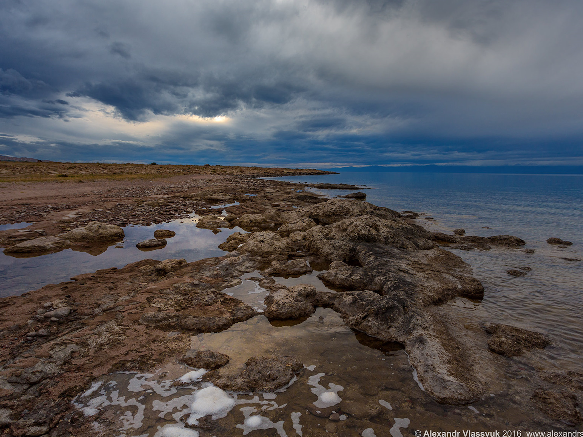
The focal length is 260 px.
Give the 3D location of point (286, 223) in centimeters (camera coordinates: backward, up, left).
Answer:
(-1699, -35, 45)

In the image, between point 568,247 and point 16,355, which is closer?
point 16,355

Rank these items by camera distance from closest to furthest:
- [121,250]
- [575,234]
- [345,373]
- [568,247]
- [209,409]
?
1. [209,409]
2. [345,373]
3. [121,250]
4. [568,247]
5. [575,234]

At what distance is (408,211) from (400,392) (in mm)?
27832

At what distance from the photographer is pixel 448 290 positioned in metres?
9.26

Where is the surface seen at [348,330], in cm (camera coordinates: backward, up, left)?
(-692, -295, -146)

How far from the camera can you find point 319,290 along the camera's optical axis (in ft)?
30.1

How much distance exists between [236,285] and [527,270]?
1322 centimetres

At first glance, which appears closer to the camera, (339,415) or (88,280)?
(339,415)

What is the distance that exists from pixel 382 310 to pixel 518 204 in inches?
1815

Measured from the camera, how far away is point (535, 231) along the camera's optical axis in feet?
72.4

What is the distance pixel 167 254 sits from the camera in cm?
1133

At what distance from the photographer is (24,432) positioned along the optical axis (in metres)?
3.54

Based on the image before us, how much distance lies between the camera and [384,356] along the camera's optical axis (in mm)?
5990

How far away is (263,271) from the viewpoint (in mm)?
10321

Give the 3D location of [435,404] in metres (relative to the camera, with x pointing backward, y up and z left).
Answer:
(-4.79, -3.30, -2.53)

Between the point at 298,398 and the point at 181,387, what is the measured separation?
7.07 ft

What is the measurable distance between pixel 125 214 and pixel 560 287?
2326cm

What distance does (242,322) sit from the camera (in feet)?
22.8

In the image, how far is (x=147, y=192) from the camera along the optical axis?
29393 mm

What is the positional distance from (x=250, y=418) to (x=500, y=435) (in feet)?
12.9

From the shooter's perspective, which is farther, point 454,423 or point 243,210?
point 243,210

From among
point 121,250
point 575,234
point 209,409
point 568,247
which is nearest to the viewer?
point 209,409
